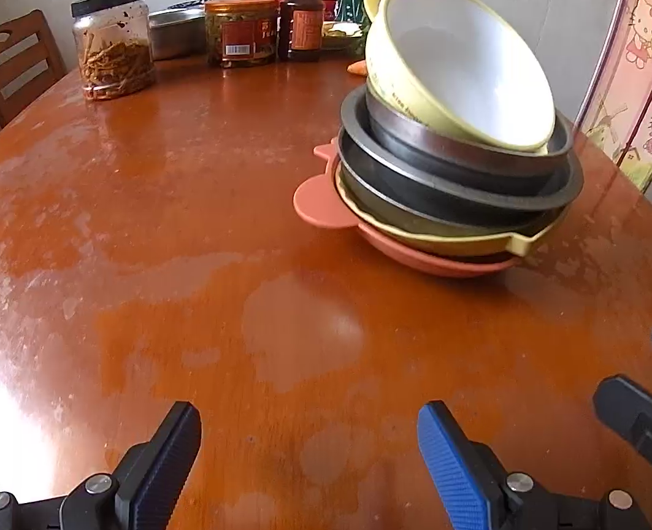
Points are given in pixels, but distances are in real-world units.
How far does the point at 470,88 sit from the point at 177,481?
0.765 ft

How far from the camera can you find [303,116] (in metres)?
0.34

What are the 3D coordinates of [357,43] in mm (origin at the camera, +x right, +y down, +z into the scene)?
(50, -343, 507)

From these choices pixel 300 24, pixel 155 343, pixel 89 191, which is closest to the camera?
pixel 155 343

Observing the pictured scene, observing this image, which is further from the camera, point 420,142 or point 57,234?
point 57,234

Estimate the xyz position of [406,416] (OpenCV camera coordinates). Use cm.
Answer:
(3.4, 6.2, 14.6)

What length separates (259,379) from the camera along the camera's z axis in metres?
0.15

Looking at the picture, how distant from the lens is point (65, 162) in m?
0.27

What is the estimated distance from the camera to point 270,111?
1.118 feet

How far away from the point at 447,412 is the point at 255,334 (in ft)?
0.31

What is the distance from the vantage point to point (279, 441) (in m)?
0.13

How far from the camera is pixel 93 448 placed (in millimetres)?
119

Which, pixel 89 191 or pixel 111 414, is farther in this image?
pixel 89 191

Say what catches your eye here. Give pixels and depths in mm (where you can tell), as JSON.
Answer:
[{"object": "wooden chair", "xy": [8, 62]}, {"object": "round wooden table", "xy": [131, 246], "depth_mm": 200}, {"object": "orange-lidded jar", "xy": [241, 32], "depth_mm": 410}, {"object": "orange plate", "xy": [322, 199], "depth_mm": 196}, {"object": "sauce bottle", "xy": [300, 14], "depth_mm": 419}, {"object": "yellow dish", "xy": [438, 241], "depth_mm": 164}]

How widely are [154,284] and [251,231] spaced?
64 mm

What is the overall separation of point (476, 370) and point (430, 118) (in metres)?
0.12

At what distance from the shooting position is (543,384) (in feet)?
0.53

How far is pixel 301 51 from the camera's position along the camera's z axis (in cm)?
45.9
